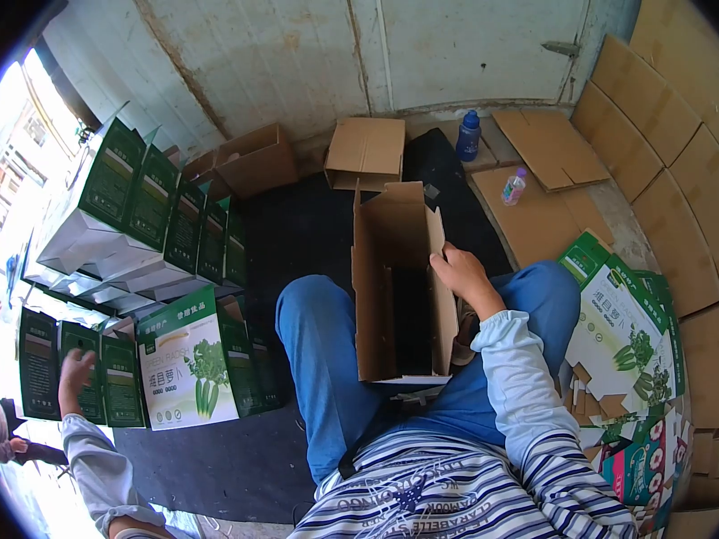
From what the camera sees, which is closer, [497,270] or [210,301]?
[210,301]

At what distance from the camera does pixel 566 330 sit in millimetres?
312

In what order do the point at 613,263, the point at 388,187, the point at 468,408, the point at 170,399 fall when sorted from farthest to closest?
the point at 613,263 → the point at 170,399 → the point at 388,187 → the point at 468,408

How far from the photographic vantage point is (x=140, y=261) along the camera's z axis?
0.55 meters

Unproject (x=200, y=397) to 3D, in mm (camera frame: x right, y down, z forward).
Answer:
(-382, 297, 526)

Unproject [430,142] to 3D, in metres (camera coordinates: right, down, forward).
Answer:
(0.269, -0.495, 0.964)

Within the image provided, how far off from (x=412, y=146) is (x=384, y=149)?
0.18 meters

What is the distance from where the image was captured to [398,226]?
2.005ft

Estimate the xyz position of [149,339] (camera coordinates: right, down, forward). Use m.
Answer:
(-0.604, 0.190, 0.602)

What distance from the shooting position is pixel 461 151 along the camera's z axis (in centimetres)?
88.6

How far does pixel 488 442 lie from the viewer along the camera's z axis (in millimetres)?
354

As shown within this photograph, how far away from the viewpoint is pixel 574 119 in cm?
94.8

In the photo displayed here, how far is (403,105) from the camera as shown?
0.90 metres

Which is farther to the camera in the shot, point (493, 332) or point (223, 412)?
point (223, 412)

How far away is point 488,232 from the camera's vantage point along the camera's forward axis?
86.0 centimetres

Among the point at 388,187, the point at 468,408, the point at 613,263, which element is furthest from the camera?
the point at 613,263

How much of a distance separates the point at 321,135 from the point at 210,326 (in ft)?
2.63

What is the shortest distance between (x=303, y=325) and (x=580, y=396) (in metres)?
0.72

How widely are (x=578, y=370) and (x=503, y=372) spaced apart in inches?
18.52

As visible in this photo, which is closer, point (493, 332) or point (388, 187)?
point (493, 332)

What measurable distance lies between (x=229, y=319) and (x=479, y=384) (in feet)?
1.93

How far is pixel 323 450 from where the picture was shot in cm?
39.1

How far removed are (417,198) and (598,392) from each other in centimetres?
70.4
